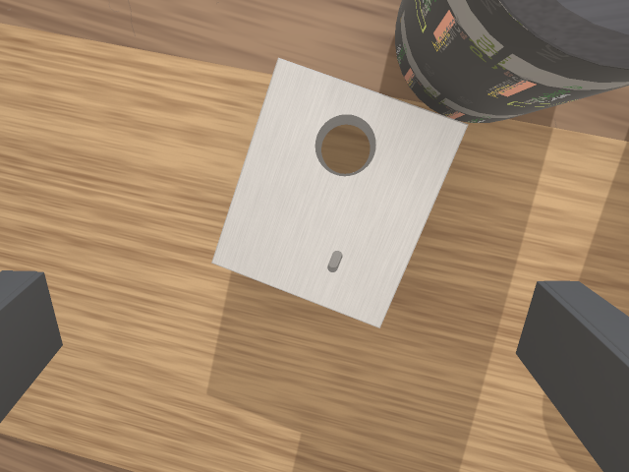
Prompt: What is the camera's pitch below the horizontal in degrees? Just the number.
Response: 79

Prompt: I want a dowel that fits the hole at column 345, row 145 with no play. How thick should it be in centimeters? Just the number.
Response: 2.2

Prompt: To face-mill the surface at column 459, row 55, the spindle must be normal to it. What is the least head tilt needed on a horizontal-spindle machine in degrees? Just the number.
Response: 0

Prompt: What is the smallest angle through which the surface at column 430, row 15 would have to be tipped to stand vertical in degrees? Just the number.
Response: 0

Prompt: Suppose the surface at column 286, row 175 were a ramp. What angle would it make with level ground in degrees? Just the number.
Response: 0

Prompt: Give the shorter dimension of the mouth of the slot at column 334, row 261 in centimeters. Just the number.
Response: 0.4

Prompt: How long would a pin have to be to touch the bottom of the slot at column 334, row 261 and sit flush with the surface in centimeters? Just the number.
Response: 0.8

